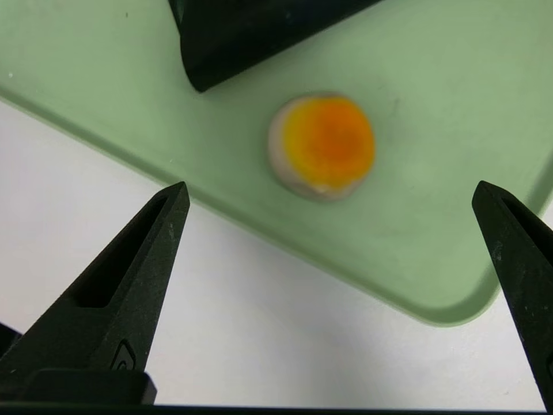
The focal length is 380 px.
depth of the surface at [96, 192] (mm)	260
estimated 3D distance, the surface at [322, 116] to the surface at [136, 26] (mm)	142
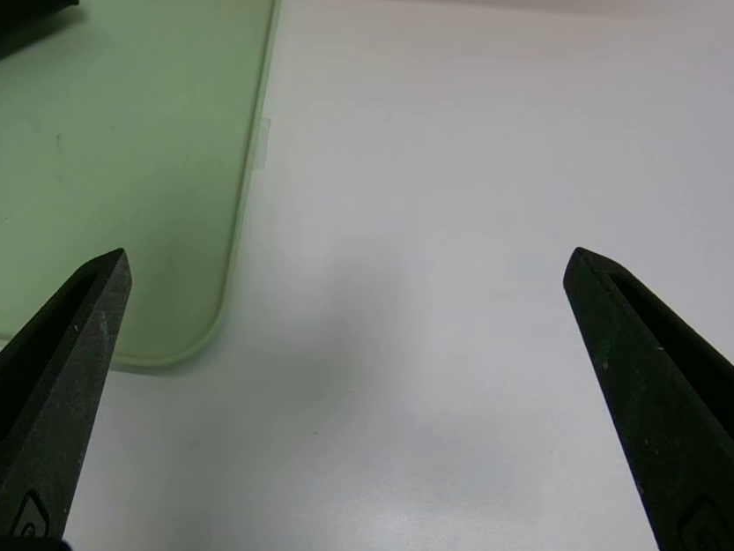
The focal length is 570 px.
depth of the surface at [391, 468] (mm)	257
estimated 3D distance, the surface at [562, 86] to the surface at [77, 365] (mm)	307
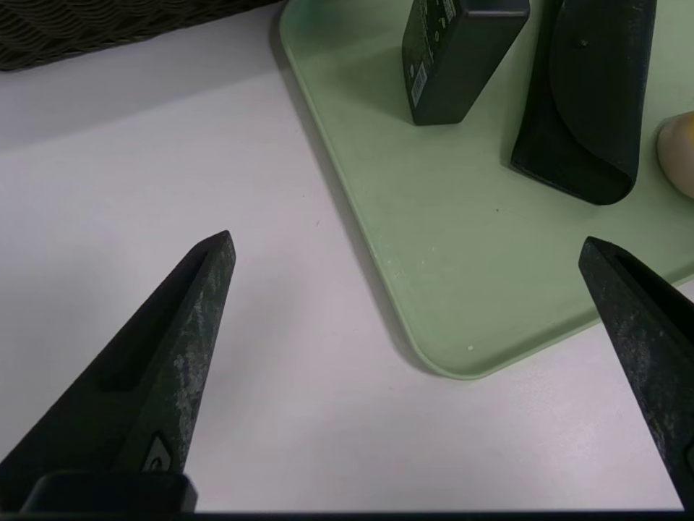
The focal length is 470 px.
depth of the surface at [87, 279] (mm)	267
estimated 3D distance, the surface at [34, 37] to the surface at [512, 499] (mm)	367
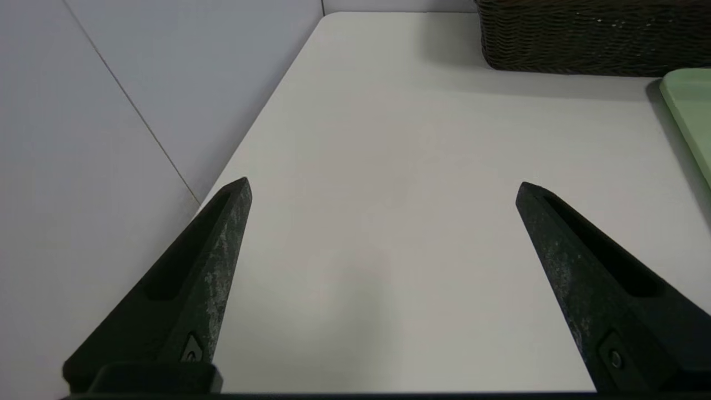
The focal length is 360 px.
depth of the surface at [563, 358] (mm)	221
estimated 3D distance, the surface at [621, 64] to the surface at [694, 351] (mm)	433
